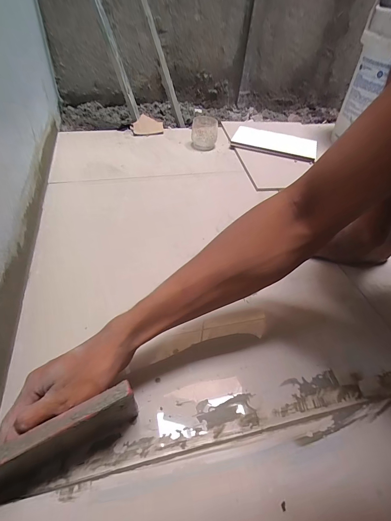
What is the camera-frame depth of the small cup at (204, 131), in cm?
82.9
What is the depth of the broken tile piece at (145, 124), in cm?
89.2
